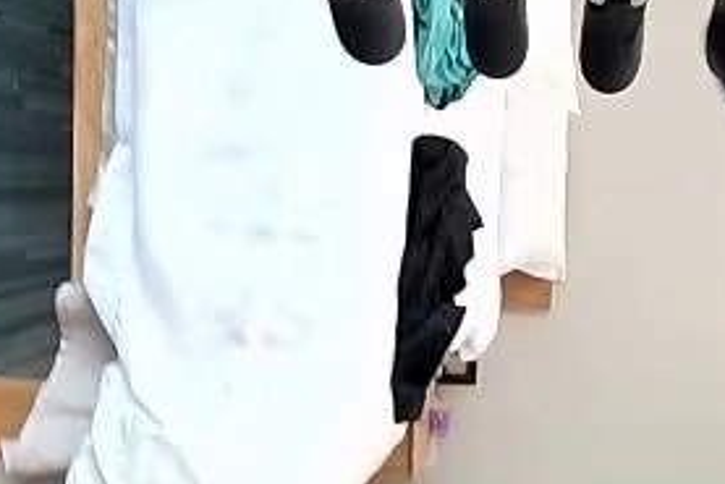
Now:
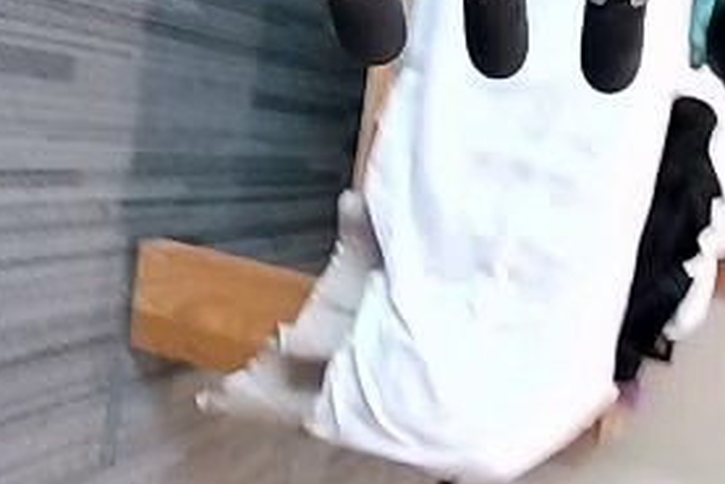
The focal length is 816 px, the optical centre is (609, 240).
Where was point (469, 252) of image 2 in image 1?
[215, 324]
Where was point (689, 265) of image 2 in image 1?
[459, 296]
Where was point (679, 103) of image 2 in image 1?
[419, 142]
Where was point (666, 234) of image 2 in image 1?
[426, 272]
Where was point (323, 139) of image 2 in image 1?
[41, 224]
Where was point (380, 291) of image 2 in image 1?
[118, 383]
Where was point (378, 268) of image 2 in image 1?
[111, 358]
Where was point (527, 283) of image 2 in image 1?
[284, 347]
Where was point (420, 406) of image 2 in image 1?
out of view
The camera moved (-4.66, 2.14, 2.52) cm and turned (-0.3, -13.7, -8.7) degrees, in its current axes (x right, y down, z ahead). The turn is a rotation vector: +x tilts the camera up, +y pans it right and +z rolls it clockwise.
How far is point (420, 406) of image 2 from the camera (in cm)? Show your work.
Match in image 1: out of view, so can't triangulate
Depth by eye ≈ 80.6 cm
